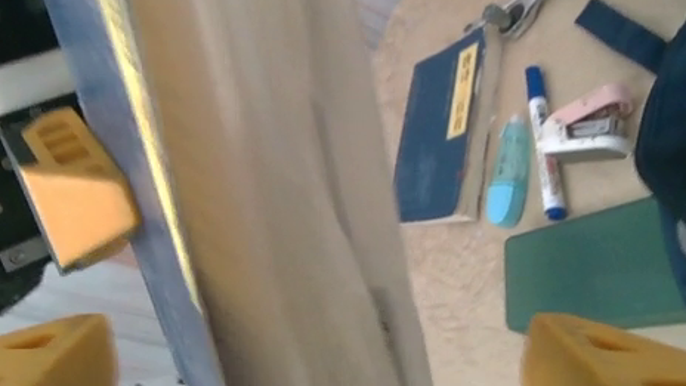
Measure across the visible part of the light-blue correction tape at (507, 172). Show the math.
Real size ≈ 9.2 cm
Edge pixels: (499, 227), (523, 120)
Apparent size = √((523 - 499)² + (227 - 120)²) = 110 px
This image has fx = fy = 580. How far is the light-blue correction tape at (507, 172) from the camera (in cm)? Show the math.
Depth = focal length · real size / apparent size = 580 · 9.2 / 110 = 48.5 cm
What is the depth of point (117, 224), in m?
0.170
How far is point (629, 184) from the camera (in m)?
0.378
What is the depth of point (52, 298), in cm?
74.4
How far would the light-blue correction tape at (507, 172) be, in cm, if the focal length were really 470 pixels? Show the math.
Depth = focal length · real size / apparent size = 470 · 9.2 / 110 = 39.3 cm
